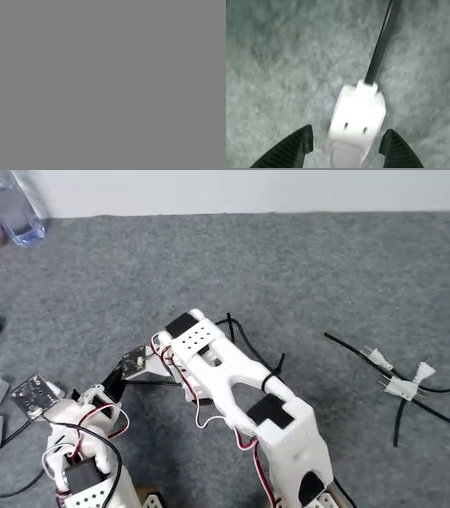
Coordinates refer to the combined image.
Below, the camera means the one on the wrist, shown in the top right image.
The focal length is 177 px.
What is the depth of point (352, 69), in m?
0.118
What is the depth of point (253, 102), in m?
0.150
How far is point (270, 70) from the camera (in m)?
0.130
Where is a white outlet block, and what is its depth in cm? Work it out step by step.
Pixel: (357, 114)
Edges: (329, 126), (373, 141)
Apparent size = √((373 - 329)² + (141 - 126)²) = 46 px
Actual size ≈ 3.1 cm
Depth = focal length × actual size / apparent size = 177 × 3.1 / 46 = 11.9 cm
